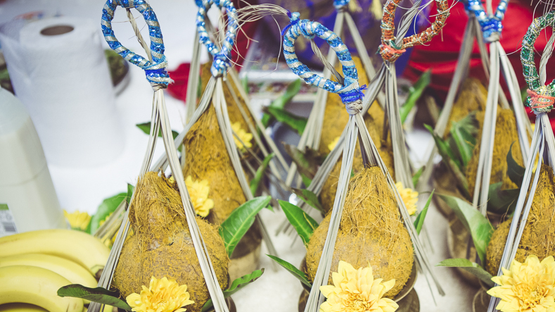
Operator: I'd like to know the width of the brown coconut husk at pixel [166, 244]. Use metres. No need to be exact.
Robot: 0.11 metres
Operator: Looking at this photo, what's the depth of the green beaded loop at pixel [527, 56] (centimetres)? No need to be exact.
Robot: 54 centimetres
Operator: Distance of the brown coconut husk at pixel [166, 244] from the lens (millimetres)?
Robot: 589 millimetres
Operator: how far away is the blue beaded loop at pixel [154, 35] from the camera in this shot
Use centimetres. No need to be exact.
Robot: 56 centimetres
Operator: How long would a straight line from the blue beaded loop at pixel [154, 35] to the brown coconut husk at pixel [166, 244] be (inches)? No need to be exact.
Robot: 8 inches
